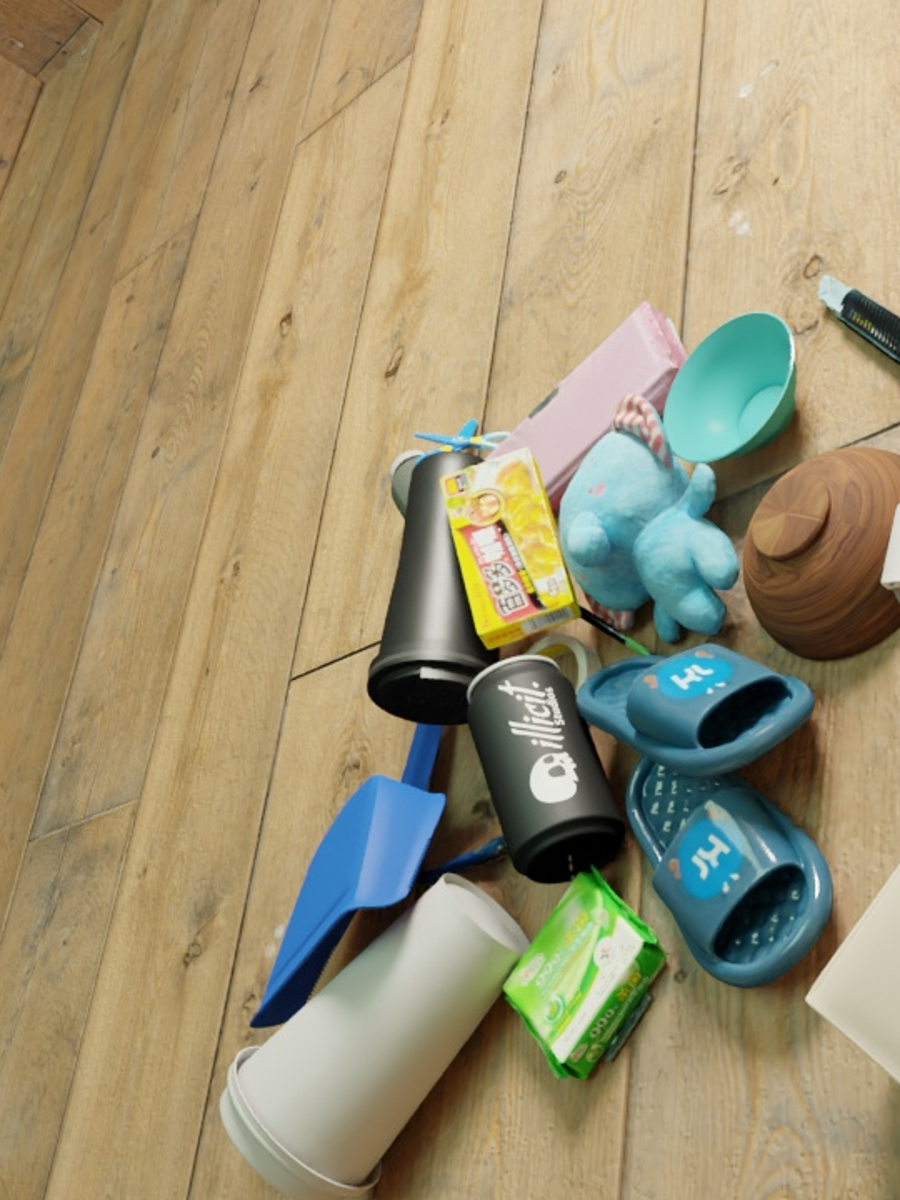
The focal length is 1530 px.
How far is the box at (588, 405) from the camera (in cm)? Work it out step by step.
Edge pixels: (491, 458), (650, 305)
Physical span across the line of sight ≈ 18.2 cm
Span in the image = √((650 - 491)² + (458 - 305)²) = 221 px
Distance from the camera = focal length · physical span / span in the image = 1530 · 18.2 / 221 = 126.0 cm
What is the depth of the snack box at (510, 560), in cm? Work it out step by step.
Edge pixels: (486, 458), (533, 634)
Physical span across the line of sight ≈ 13.7 cm
Span in the image = √((533 - 486)² + (634 - 458)²) = 182 px
Distance from the camera = focal length · physical span / span in the image = 1530 · 13.7 / 182 = 115.2 cm
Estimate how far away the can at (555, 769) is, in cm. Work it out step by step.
Edge pixels: (501, 660), (572, 878)
Physical span across the line of sight ≈ 16.0 cm
Span in the image = √((572 - 501)² + (878 - 660)²) = 229 px
Distance from the camera = focal length · physical span / span in the image = 1530 · 16.0 / 229 = 106.9 cm
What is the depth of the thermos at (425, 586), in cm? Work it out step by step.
Edge pixels: (472, 451), (415, 722)
Physical span across the line of sight ≈ 22.0 cm
Span in the image = √((472 - 415)² + (722 - 451)²) = 277 px
Distance from the camera = focal length · physical span / span in the image = 1530 · 22.0 / 277 = 121.5 cm
